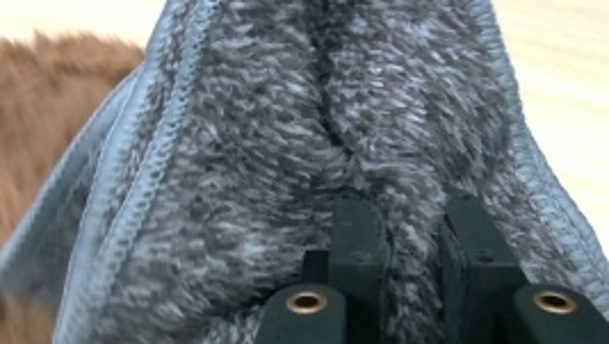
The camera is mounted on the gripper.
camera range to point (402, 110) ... 11 cm
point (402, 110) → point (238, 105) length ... 4 cm
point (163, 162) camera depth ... 10 cm
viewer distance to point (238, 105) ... 10 cm
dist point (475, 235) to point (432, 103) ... 4 cm
